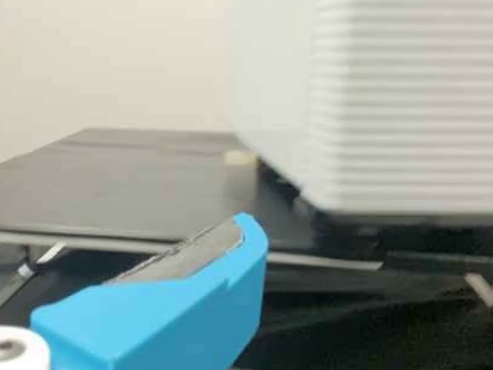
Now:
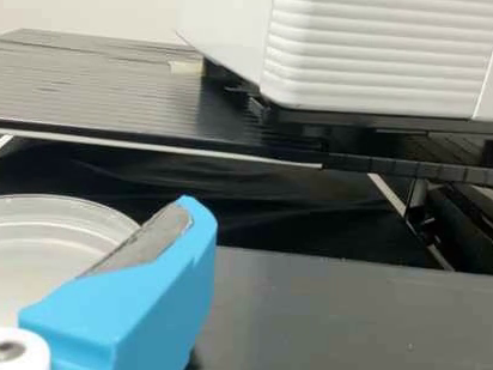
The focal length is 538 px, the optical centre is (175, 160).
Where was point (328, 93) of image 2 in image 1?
[374, 196]
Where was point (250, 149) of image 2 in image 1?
[302, 250]
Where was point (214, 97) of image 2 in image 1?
[267, 190]
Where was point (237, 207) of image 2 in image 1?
[304, 301]
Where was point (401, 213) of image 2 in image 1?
[490, 304]
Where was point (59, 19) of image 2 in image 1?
[122, 117]
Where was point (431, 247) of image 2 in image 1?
out of view
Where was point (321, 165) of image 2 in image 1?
[381, 264]
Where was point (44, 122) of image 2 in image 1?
[97, 231]
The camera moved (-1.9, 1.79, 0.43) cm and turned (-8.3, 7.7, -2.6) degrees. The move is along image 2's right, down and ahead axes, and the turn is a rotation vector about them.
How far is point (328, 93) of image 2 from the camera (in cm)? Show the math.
Same point in image 1: (374, 196)
Lens distortion: small
With the camera's turn undone = (374, 196) rotated by (8.3, -7.7, 2.6) degrees = (295, 125)
Disparity in x = 295 − 328 = -33 px
Pixels from centre = 295 − 175 = 120 px
Depth = (focal length × move right − pixels from centre × move ahead) / disparity = (538 × (-1.9) − 120 × 0.43) / (-33) = (-1022.2 − 51.6) / (-33) = -1073.8 / (-33) = 32.5 cm
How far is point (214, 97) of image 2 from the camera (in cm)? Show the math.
Same point in image 1: (267, 190)
Lens distortion: small
With the camera's turn undone = (267, 190) rotated by (8.3, -7.7, 2.6) degrees = (194, 114)
Disparity in x = 194 − 214 = -20 px
Pixels from centre = 194 − 175 = 19 px
Depth = (focal length × move right − pixels from centre × move ahead) / disparity = (538 × (-1.9) − 19 × 0.43) / (-20) = (-1022.2 − 8.17) / (-20) = -1030.37 / (-20) = 51.5 cm
